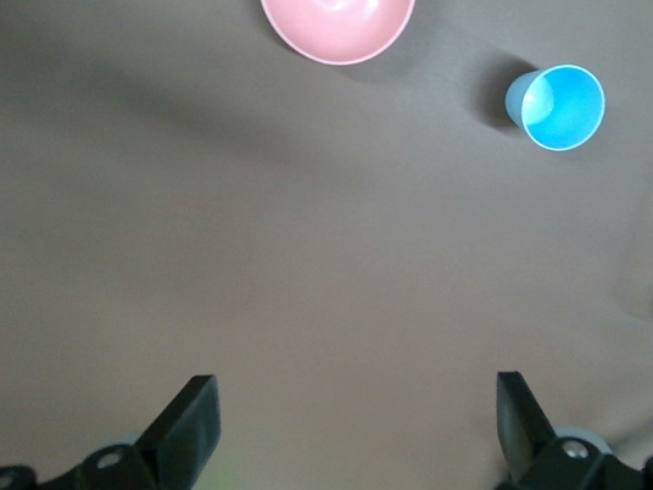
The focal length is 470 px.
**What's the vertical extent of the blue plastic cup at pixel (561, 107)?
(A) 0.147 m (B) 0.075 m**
(B)

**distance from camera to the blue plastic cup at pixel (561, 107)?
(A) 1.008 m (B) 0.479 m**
(B)

